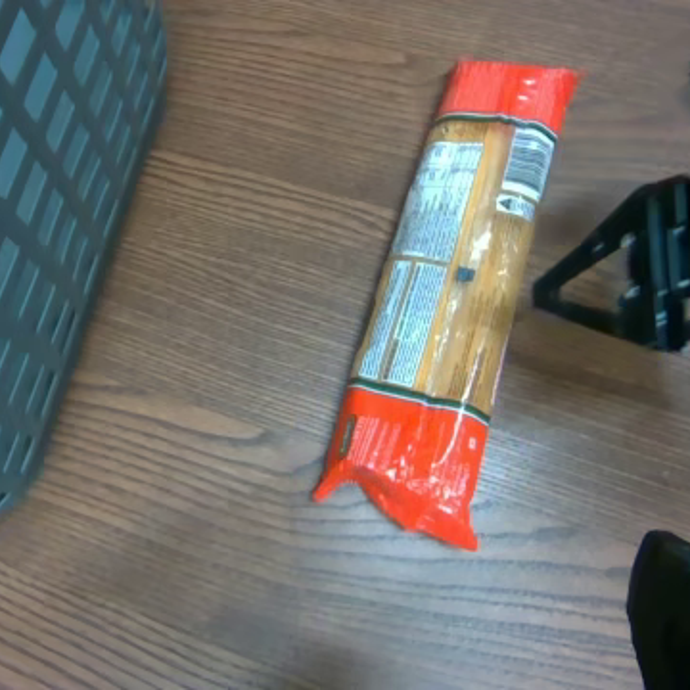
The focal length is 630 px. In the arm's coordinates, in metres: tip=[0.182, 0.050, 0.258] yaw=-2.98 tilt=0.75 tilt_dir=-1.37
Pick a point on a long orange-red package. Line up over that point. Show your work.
Long orange-red package: at (407, 449)
Going straight down, the gripper lands at: (309, 545)
Gap right in the image: about 0.051 m
Gap up in the image: about 0.048 m
Image right, in the arm's axes = (cos(yaw), sin(yaw)) = (cos(-2.98), sin(-2.98)) = (-0.987, -0.161)
Image up, in the arm's axes = (-sin(yaw), cos(yaw)) = (0.161, -0.987)
Move = gap right * image right + gap up * image up = 0.051 * (-0.987, -0.161) + 0.048 * (0.161, -0.987) = (-0.043, -0.056) m
Goal = tip + move = (0.182, 0.050) + (-0.043, -0.056) = (0.139, -0.006) m
Length of the move = sqrt((-0.043)^2 + (-0.056)^2) = 0.071 m
Lined up already (within 0.02 m)? 0.071 >= 0.02, so no
